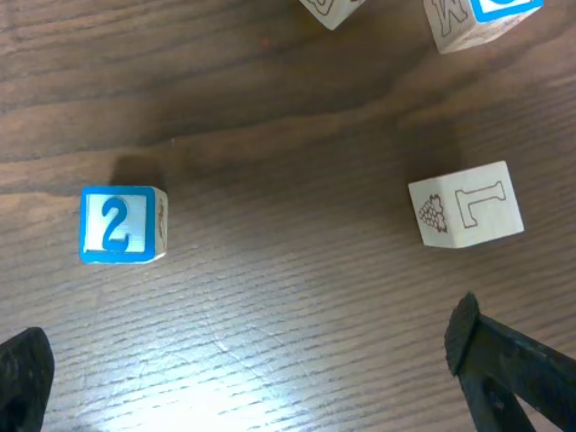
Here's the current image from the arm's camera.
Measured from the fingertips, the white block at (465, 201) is 12 cm away.
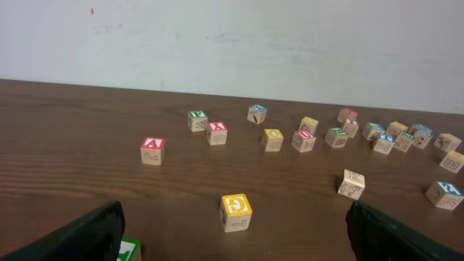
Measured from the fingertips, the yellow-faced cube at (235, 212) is 18 cm away.
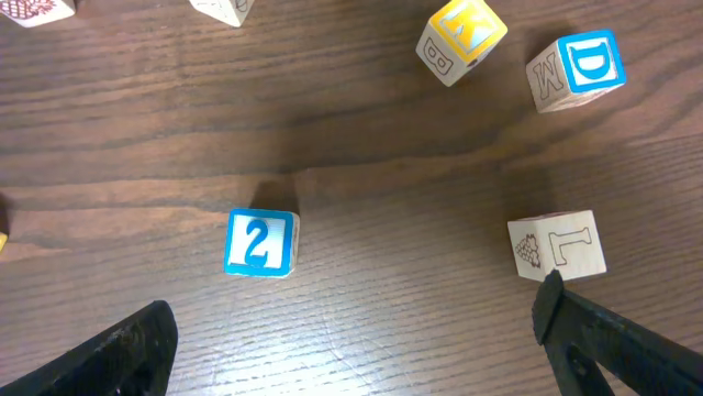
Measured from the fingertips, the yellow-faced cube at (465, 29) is 16 cm away.
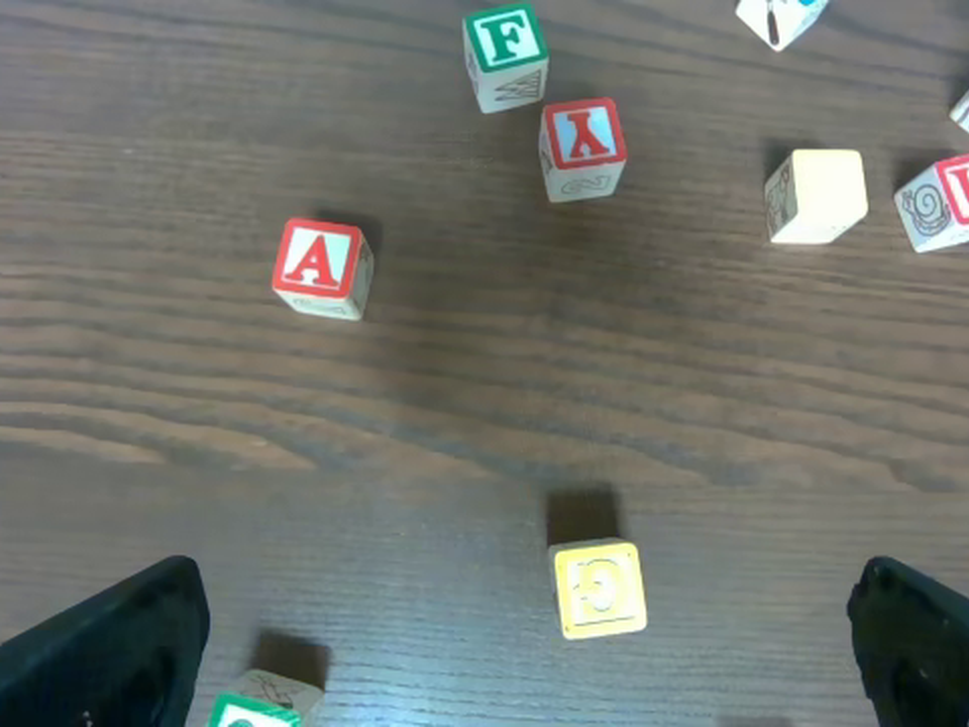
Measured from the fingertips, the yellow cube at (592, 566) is 14 cm away.
